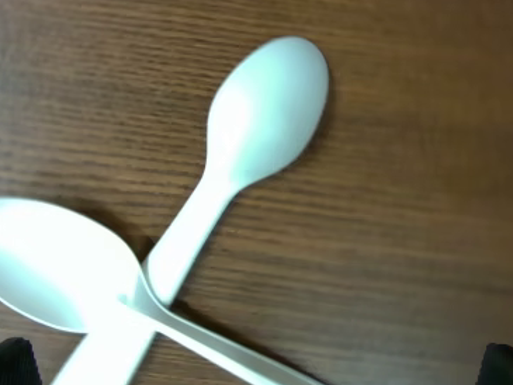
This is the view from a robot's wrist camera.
* **the white spoon at x=34, y=248 forward separation from the gripper tips along the tool axis:** 5.5 cm
* **the white spoon at x=34, y=248 lateral position vs fingertips:** 7.2 cm to the left
